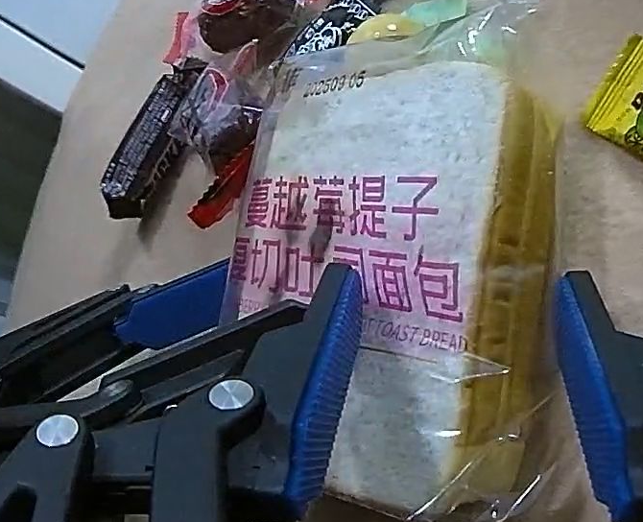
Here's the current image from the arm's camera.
* **farther of the spot at pixel (622, 249) and the spot at pixel (582, 324):** The spot at pixel (622, 249).
* **the spot at pixel (369, 356) distance from viewpoint:** 12.6 cm.
* **dist the spot at pixel (391, 268) to the spot at pixel (0, 295):** 56.3 cm.
